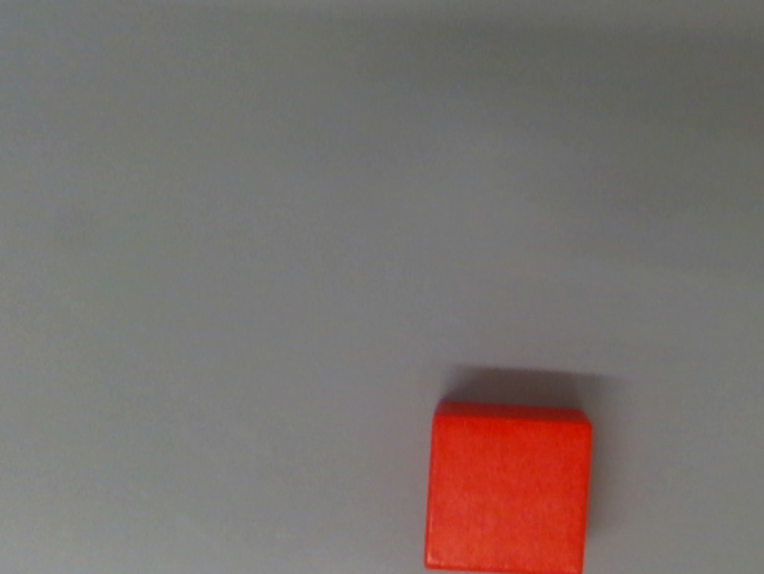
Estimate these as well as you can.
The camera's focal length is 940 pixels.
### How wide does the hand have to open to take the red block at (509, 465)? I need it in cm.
About 4 cm.

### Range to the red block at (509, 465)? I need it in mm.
Close to 258 mm.

